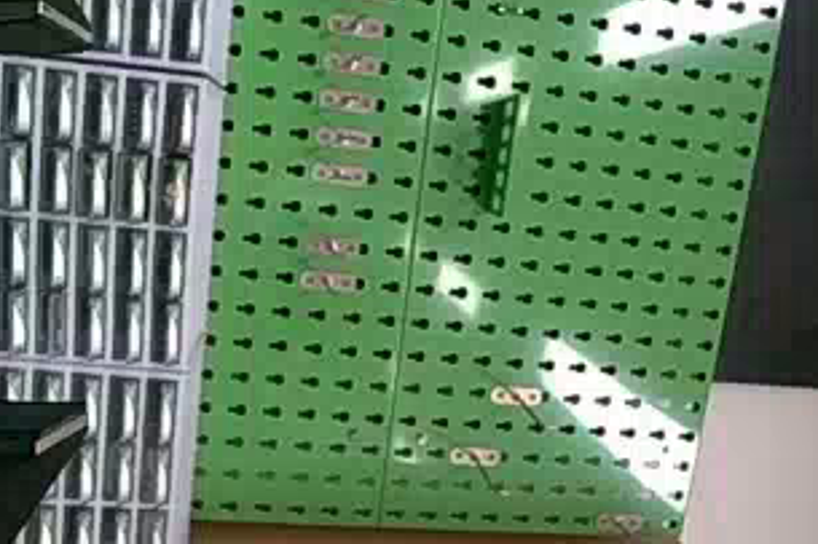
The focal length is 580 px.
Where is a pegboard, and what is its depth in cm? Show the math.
Position in the image: (476, 255)
Endpoints: (224, 188), (737, 228)
Size in pixels = sqrt((737 - 224)^2 + (228 - 188)^2) = 515 px
Actual size ≈ 75.4 cm
Distance from the camera = focal length * actual size / size in pixels = 580 * 75.4 / 515 = 84.9 cm
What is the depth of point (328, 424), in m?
0.841
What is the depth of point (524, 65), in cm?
79.9
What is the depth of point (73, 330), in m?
0.639
